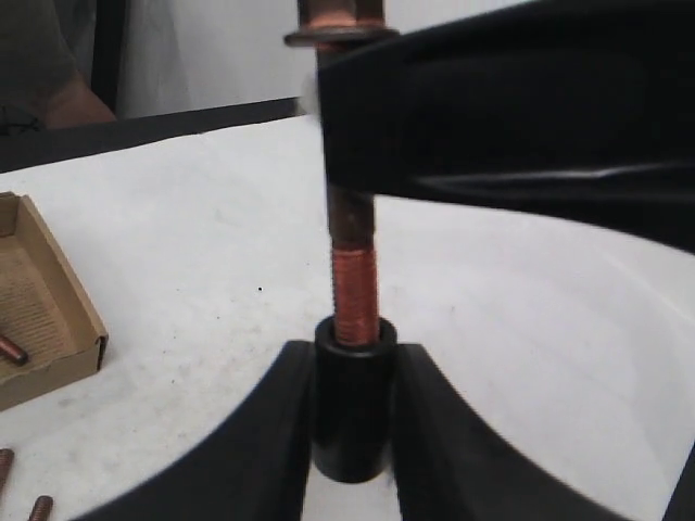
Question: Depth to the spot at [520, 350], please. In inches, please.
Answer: 21.4

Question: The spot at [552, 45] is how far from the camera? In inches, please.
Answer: 3.2

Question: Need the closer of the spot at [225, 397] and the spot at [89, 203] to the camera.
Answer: spot at [225, 397]

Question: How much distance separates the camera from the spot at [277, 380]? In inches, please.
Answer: 3.7

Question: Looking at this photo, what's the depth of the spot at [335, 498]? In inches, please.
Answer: 14.6

